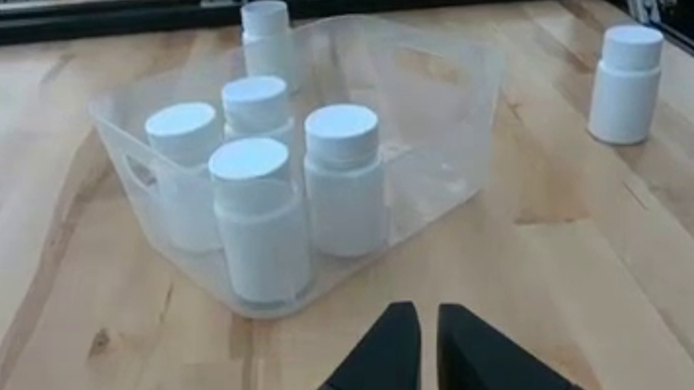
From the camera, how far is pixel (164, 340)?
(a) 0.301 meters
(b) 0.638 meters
a
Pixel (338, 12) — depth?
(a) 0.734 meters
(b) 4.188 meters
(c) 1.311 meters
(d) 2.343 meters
a
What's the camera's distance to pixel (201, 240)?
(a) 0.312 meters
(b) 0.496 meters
a
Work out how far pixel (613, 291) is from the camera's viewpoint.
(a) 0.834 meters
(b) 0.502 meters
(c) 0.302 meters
c
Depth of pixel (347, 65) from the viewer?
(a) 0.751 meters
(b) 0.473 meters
b
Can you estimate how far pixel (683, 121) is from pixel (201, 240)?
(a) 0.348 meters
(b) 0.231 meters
a
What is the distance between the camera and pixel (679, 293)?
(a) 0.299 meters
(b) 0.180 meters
a
